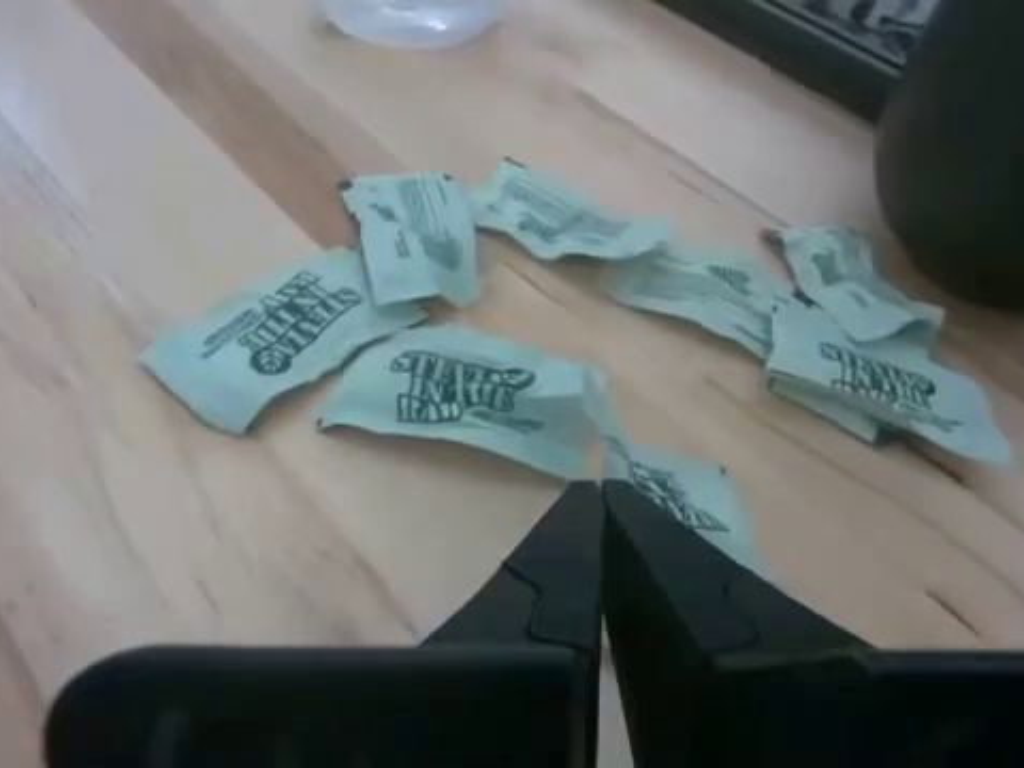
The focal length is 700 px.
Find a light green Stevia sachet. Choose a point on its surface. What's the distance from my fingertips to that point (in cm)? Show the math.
Where the fingertips would meet: at (601, 505), depth ≈ 10.9 cm
Light green Stevia sachet: at (410, 210), depth ≈ 19.8 cm
Forward = object depth − fingertip depth = 19.8 − 10.9 = 8.9 cm
Right of the fingertips ≈ -4.6 cm
Down from the fingertips ≈ -6.9 cm
Distance = √(forward² + right² + down²) = √(8.9² + (-4.6)² + (-6.9)²) = 12.2 cm
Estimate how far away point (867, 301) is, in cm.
20.0
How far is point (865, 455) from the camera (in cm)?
17.3
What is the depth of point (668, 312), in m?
0.189
